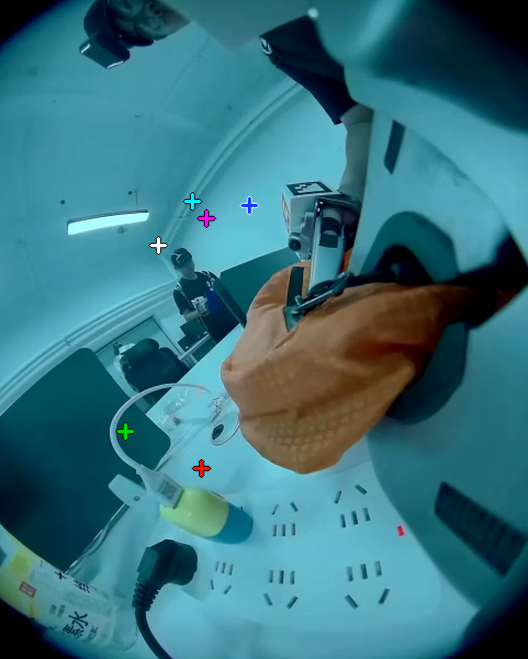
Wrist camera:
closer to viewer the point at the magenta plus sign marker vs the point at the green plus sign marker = The point at the green plus sign marker.
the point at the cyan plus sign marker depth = 2.26 meters.
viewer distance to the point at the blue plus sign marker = 2.06 meters.
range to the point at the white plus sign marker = 2.83 meters.
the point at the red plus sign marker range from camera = 0.19 meters.
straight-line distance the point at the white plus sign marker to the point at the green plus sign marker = 3.79 meters.
